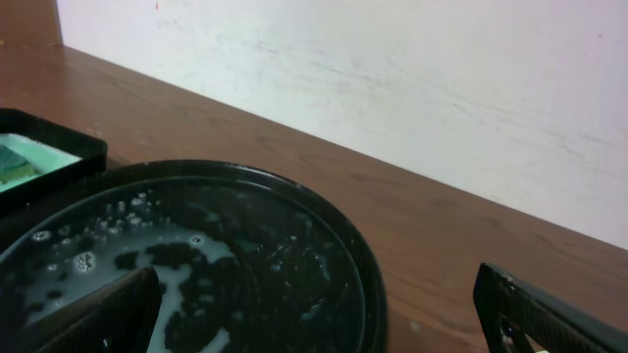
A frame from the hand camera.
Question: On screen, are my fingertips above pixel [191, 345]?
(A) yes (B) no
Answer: (A) yes

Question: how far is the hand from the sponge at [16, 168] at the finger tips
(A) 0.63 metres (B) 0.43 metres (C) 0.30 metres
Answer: (B) 0.43 metres

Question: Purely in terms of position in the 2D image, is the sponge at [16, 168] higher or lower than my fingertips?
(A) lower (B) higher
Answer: (B) higher

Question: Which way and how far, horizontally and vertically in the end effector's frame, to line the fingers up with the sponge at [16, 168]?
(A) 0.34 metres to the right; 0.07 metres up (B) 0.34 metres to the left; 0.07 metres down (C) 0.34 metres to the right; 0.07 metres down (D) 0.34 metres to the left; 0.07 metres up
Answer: (B) 0.34 metres to the left; 0.07 metres down

